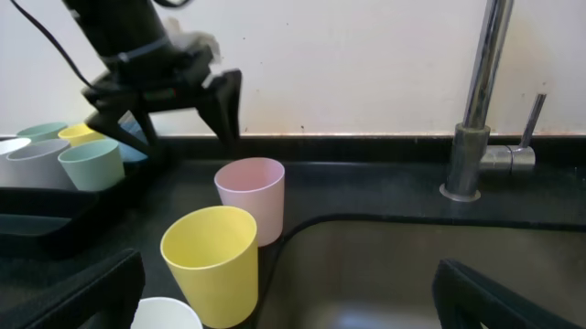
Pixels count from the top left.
The gripper is lined up with the white cup near x=163, y=313 once it moves 3.2 in left and 3.8 in down.
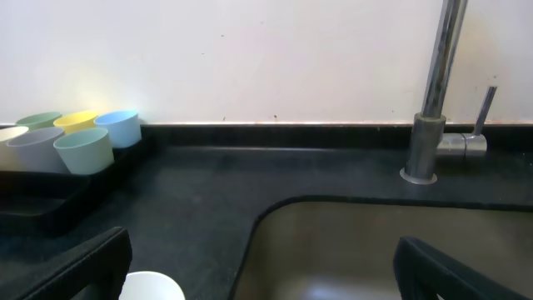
The gripper is lined up with the white cup near x=148, y=286 once it moves 3.2 in left and 3.8 in down.
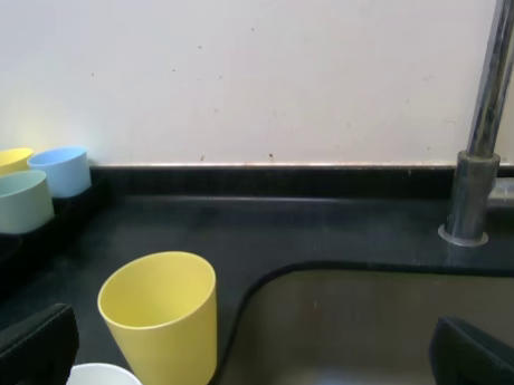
The gripper is lined up with the white cup near x=101, y=383 once it moves 3.2 in left and 3.8 in down.
